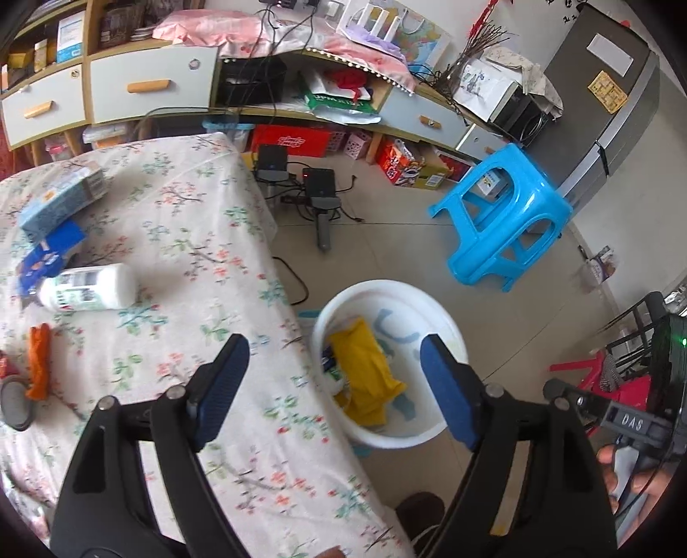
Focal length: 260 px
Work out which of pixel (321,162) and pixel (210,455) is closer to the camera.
Pixel (210,455) is nearer the lens.
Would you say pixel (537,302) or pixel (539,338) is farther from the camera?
Pixel (537,302) is the farther one.
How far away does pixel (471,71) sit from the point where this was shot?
Somewhere near 86 centimeters.
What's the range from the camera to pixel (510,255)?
It's roughly 99 centimeters from the lens.
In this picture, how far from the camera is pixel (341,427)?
19 centimeters, roughly.
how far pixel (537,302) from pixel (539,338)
Best guess: 22 centimeters.
